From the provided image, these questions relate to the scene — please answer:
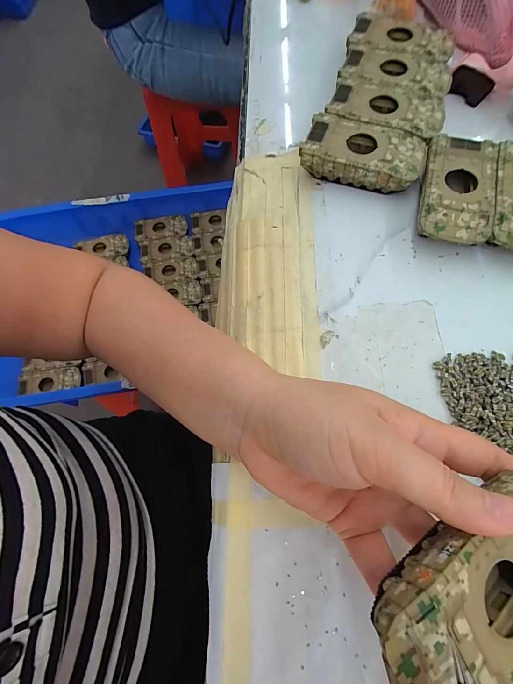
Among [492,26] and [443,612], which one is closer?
[443,612]

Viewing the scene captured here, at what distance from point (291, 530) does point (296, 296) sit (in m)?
0.16

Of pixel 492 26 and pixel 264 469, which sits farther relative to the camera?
pixel 492 26

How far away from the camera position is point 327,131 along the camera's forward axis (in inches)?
10.68

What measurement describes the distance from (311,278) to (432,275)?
9.2 centimetres

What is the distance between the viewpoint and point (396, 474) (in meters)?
0.11

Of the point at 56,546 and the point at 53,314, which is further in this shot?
the point at 53,314

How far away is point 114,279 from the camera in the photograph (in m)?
0.27

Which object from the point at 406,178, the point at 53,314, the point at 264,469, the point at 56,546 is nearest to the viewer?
the point at 264,469

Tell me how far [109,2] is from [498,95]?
2.528 ft

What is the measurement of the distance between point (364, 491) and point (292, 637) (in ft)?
0.30

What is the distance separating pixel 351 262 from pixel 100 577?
0.996 ft

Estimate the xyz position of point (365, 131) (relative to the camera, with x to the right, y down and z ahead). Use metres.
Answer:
(0.093, -0.174, 0.274)

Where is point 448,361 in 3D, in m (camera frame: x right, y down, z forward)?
(0.132, 0.014, 0.210)

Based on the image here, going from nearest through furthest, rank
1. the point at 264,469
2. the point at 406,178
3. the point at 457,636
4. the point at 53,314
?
the point at 457,636 < the point at 264,469 < the point at 53,314 < the point at 406,178

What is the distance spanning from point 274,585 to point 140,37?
0.97 meters

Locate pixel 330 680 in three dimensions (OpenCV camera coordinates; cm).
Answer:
(3.9, 17.6, 15.1)

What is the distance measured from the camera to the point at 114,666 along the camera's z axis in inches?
8.90

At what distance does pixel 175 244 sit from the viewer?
61.8 cm

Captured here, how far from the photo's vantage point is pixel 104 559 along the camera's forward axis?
23.6 centimetres

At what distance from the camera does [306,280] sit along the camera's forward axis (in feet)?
0.81

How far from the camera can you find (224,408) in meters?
0.16

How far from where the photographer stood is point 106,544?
24.2cm
